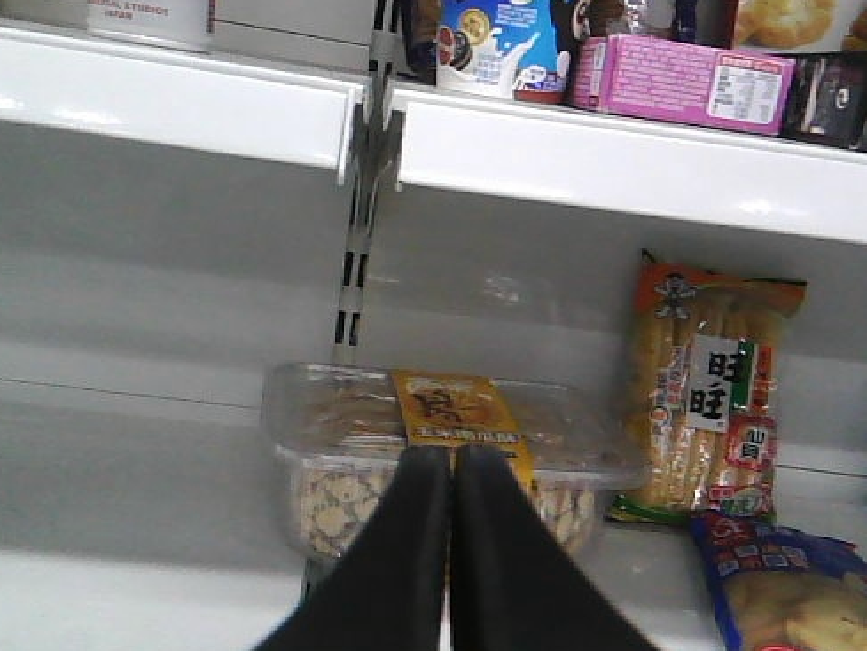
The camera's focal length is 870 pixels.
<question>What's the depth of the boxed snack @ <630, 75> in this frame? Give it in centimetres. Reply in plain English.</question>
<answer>Measured from the camera, the boxed snack @ <630, 75> is 38.9 cm away.</answer>
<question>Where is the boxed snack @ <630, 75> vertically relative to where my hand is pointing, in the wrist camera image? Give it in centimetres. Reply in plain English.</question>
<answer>The gripper's vertical error to the boxed snack @ <630, 75>, expressed in its own frame, is 2.1 cm up.</answer>
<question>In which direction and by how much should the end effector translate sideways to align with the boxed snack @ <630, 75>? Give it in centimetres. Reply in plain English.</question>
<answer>I need to move sideways to line up with the boxed snack @ <630, 75>, and the move is 8.0 cm to the right.</answer>
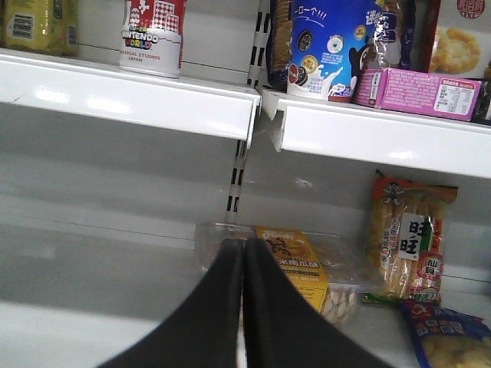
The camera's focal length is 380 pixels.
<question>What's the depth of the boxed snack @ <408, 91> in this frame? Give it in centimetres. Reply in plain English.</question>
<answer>Measured from the camera, the boxed snack @ <408, 91> is 32.6 cm away.</answer>
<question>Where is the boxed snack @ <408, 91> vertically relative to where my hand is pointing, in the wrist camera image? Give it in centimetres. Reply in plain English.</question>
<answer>The gripper's vertical error to the boxed snack @ <408, 91>, expressed in its own frame, is 1.9 cm up.</answer>
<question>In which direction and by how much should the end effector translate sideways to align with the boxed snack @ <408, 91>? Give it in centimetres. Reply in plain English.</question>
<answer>I need to move sideways to line up with the boxed snack @ <408, 91>, and the move is 14.2 cm to the right.</answer>
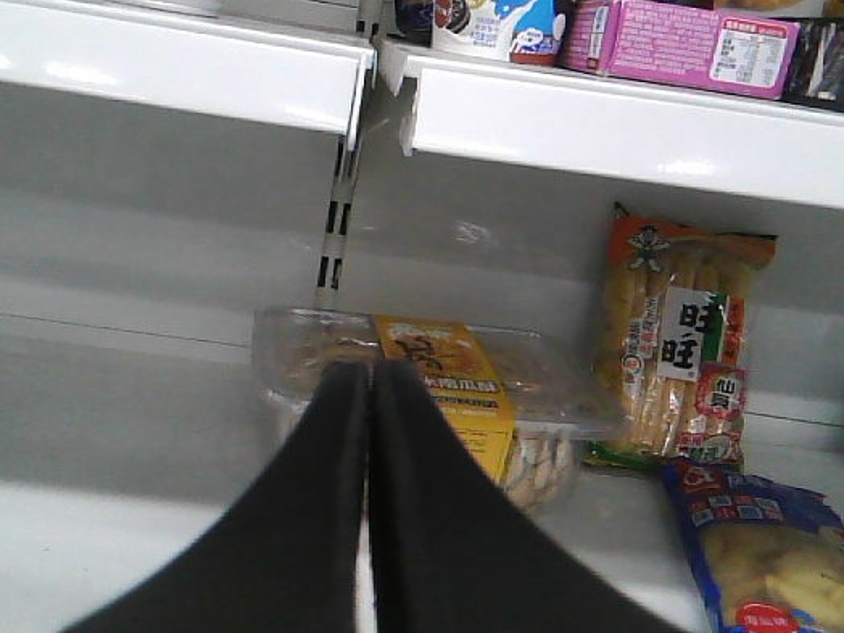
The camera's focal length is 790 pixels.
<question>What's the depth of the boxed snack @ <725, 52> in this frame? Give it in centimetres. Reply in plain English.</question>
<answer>Measured from the camera, the boxed snack @ <725, 52> is 35.8 cm away.</answer>
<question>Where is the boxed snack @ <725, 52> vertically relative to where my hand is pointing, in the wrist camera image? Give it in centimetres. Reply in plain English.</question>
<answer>The gripper's vertical error to the boxed snack @ <725, 52>, expressed in its own frame, is 1.3 cm up.</answer>
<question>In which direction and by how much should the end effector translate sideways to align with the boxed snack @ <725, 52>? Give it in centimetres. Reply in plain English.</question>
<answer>I need to move sideways to line up with the boxed snack @ <725, 52>, and the move is 16.0 cm to the right.</answer>
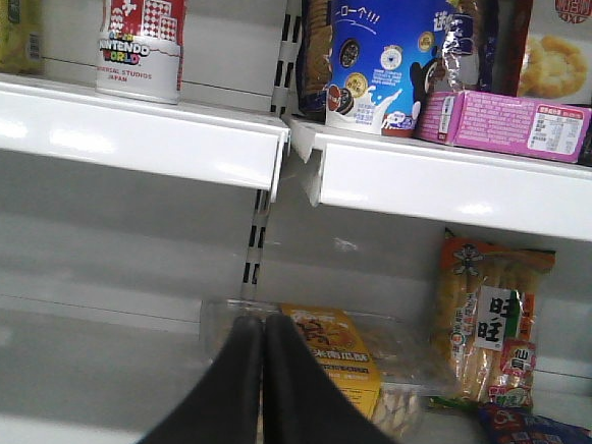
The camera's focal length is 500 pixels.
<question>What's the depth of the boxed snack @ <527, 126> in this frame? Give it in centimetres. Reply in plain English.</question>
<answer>Measured from the camera, the boxed snack @ <527, 126> is 31.7 cm away.</answer>
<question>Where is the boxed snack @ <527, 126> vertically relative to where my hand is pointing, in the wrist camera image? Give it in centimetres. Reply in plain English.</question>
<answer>The gripper's vertical error to the boxed snack @ <527, 126>, expressed in its own frame, is 1.6 cm up.</answer>
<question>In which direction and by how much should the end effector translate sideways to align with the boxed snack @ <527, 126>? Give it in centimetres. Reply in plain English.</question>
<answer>I need to move sideways to line up with the boxed snack @ <527, 126>, and the move is 16.5 cm to the right.</answer>
